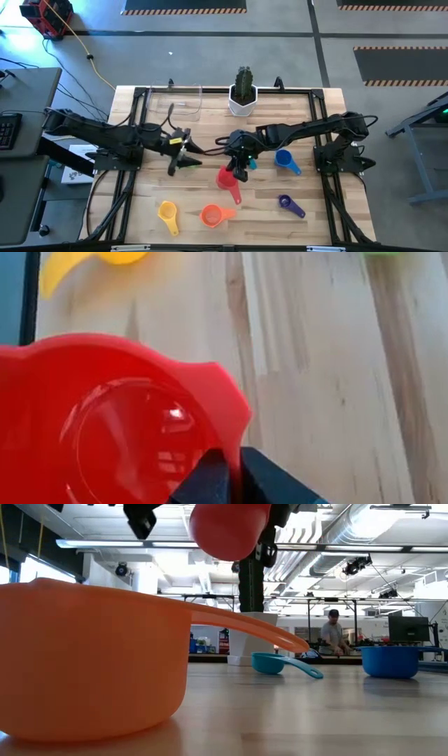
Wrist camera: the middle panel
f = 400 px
Estimate how far from the lens the point at (145, 282) is.
[A] 8.4 in [B] 24.5 in [C] 14.3 in [D] 41.8 in

[C] 14.3 in

i need the depth for the point at (194, 396)
[A] 0.9 in [B] 1.9 in [C] 4.0 in [D] 8.3 in

[C] 4.0 in

Need to know the nearer one: the point at (161, 302) or the point at (426, 304).
[A] the point at (426, 304) [B] the point at (161, 302)

[A] the point at (426, 304)

Estimate the distance from the camera to the point at (106, 351).
[A] 1.3 in [B] 2.3 in [C] 4.3 in [D] 0.7 in

[C] 4.3 in

Find the depth of the point at (70, 317).
[A] 3.6 in [B] 15.4 in [C] 7.4 in

[B] 15.4 in

how far is it the point at (161, 302) to the point at (194, 396)
[A] 19.9 in [B] 38.1 in [C] 5.4 in [D] 10.4 in

[D] 10.4 in

